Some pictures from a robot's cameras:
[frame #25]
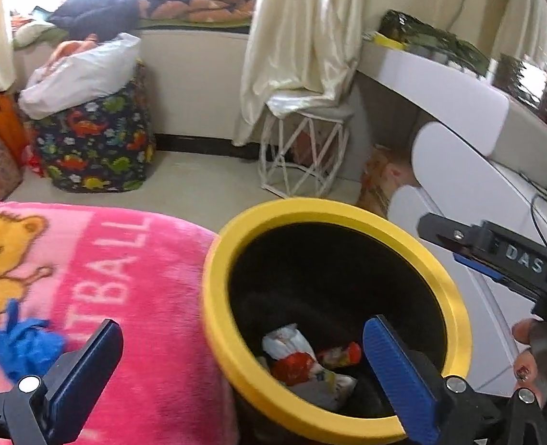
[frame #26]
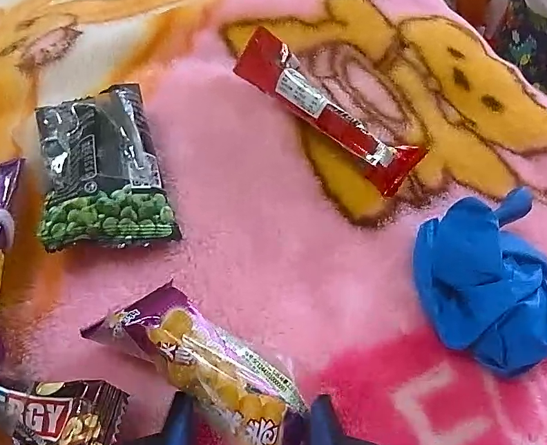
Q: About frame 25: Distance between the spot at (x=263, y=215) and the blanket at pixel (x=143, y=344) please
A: 17.7cm
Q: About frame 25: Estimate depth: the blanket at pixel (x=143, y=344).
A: 20.0cm
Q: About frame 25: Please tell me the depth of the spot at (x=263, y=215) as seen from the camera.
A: 31.4cm
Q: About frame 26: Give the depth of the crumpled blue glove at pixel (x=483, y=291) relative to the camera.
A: 13.1cm
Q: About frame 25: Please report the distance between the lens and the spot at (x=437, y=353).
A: 25.0cm
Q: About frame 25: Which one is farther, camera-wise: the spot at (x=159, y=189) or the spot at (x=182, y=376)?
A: The spot at (x=159, y=189)
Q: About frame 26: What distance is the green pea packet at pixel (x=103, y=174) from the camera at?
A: 14.3cm
